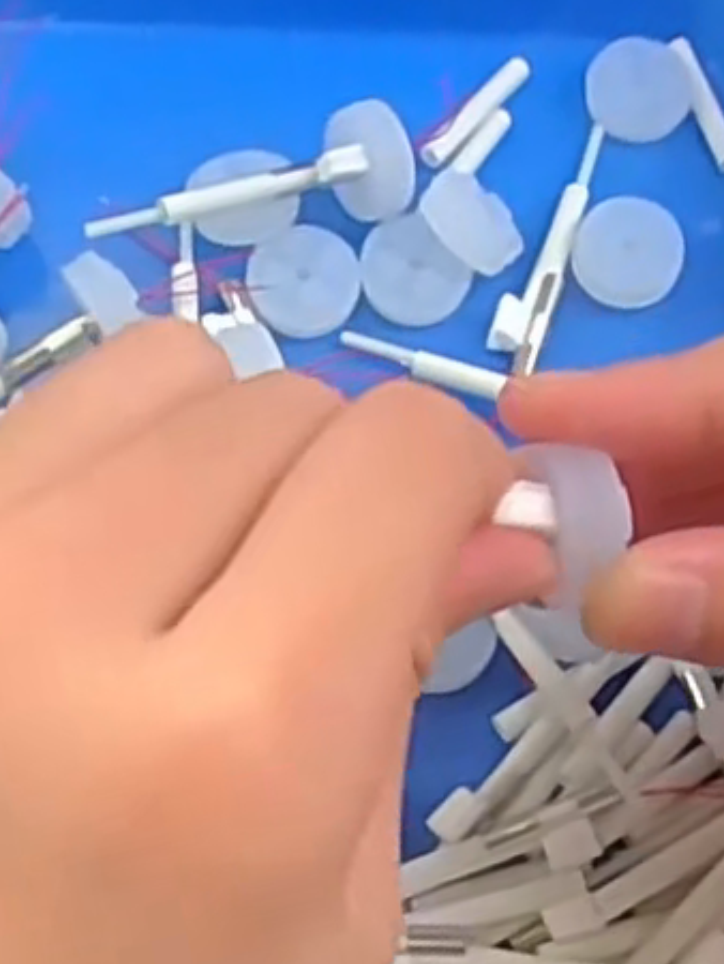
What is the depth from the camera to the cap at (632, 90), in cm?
27.1
